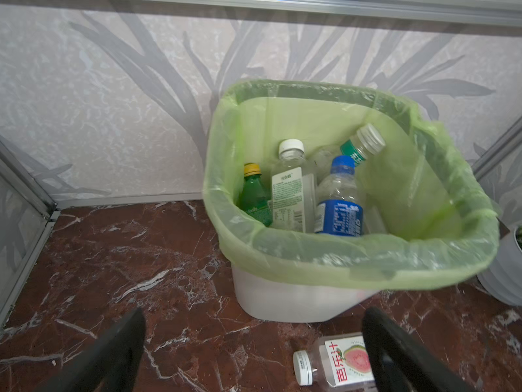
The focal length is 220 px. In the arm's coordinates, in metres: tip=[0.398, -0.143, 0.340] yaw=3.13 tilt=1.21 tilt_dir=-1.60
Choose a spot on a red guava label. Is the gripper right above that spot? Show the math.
Red guava label: at (346, 359)
Going straight down, the gripper lands at: (242, 387)
Gap right in the image ≈ 0.154 m
Gap up in the image ≈ 0.027 m
Image right, in the arm's axes = (cos(yaw), sin(yaw)) = (cos(3.13), sin(3.13)) = (-1.000, 0.012)
Image up, in the arm's axes = (-sin(yaw), cos(yaw)) = (-0.012, -1.000)
Move = gap right × image right + gap up × image up = 0.154 × (-1.000, 0.012) + 0.027 × (-0.012, -1.000) = (-0.154, -0.025) m
Target = tip + move = (0.398, -0.143) + (-0.154, -0.025) = (0.244, -0.168) m
Distance to move = √((-0.154)² + (-0.025)²) = 0.156 m
Lined up (within 0.02 m)? 0.156 ≥ 0.02, so no
